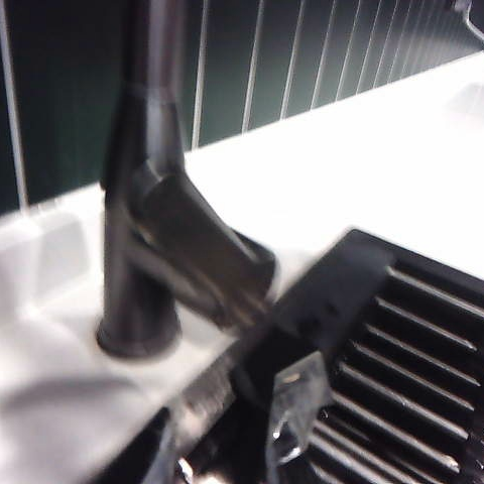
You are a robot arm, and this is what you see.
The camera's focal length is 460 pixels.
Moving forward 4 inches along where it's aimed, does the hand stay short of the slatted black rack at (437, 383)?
yes
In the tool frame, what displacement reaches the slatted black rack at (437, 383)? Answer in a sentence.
The hand-frame displacement from the fingertips to the slatted black rack at (437, 383) is 5.9 inches to the right, 8.1 inches down and 8.4 inches forward.
